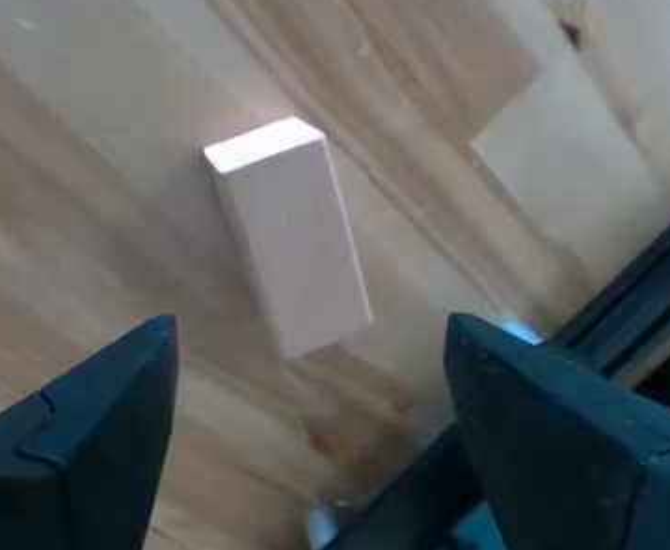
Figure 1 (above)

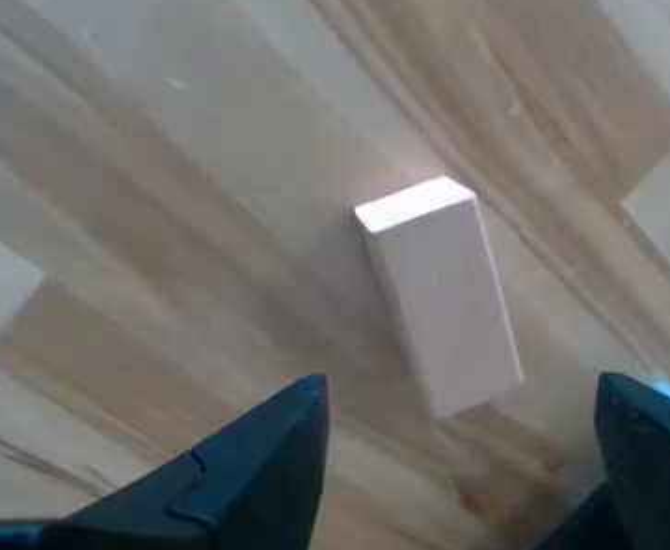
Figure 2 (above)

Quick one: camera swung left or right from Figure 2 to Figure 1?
right
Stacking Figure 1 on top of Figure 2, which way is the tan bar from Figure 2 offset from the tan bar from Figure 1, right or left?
right
